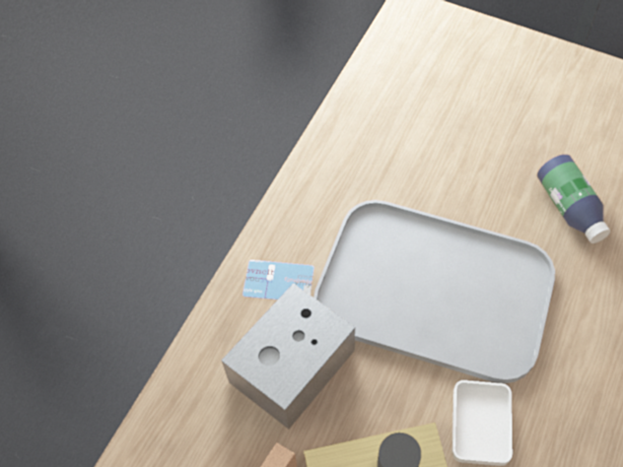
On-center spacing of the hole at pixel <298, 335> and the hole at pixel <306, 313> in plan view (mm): 30
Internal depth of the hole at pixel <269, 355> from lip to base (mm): 7
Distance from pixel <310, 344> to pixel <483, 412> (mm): 226
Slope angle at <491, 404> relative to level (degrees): 0
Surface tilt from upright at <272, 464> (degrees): 90
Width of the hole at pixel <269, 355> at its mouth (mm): 25
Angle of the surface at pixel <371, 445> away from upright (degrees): 90
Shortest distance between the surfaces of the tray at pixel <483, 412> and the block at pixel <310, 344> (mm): 132
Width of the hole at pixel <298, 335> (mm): 15
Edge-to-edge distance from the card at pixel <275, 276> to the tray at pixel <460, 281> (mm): 7
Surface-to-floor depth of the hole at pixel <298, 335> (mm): 9
